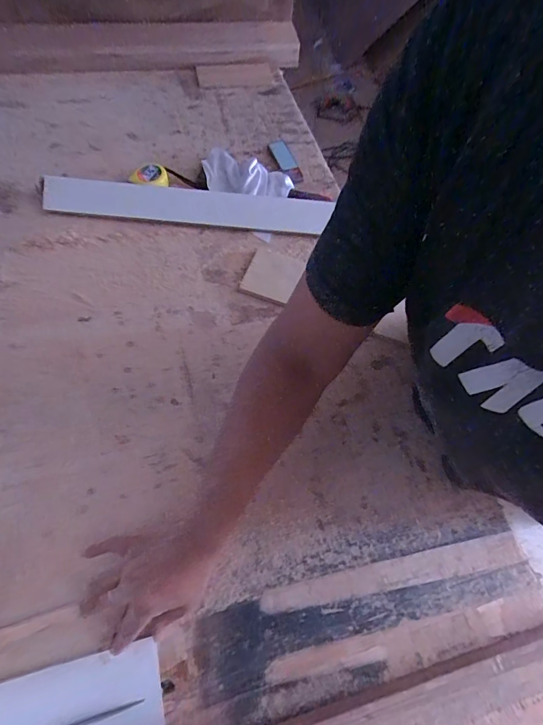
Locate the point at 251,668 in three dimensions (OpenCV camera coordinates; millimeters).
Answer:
(-24, 365, 454)

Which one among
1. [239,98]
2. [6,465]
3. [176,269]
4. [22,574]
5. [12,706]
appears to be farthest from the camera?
[239,98]

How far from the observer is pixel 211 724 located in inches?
16.80

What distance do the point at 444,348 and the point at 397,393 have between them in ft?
1.08

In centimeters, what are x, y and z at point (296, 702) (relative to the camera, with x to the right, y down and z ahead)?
(3.0, 39.5, 44.3)

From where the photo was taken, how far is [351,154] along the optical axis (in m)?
2.23

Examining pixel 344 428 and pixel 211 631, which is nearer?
pixel 211 631

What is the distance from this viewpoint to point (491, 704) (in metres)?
0.44

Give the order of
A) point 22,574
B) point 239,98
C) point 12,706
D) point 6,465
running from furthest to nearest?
point 239,98, point 6,465, point 22,574, point 12,706

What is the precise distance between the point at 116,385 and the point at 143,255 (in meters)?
0.26

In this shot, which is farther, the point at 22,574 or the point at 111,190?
the point at 111,190

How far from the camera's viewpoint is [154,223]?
2.420ft

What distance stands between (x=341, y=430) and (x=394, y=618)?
24.9 cm

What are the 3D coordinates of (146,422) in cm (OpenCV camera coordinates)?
(-18.9, 9.1, 57.6)

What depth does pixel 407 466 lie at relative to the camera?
56.9cm

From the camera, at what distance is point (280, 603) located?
1.587 feet

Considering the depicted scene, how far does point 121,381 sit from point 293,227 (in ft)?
1.42

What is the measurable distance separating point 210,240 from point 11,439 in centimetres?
46.7

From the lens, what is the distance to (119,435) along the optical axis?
1.856 ft

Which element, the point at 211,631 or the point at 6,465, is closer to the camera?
the point at 211,631

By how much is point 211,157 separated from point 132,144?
6.93 inches

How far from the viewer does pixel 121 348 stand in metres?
0.63

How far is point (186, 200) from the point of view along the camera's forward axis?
2.380ft
